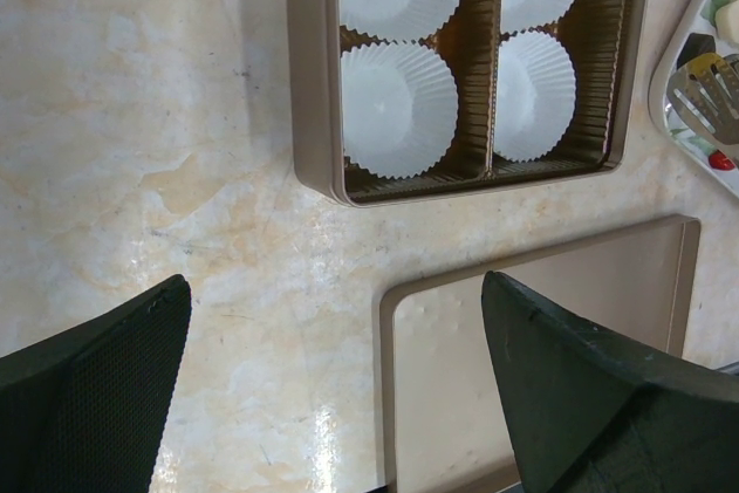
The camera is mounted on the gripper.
> If you guide a person facing the camera toward the brown box at [599, 32] by clock directions, with 12 straight ahead, is it closer to 9 o'clock or 3 o'clock?
9 o'clock
> To drag the leaf-print tray at [702, 6] toward the centre of the photo, which way should it be pulled, right or left?
left
> Which vertical rule-of-thirds line is the dark chocolate at [702, 45] nearer to: right or left?
right
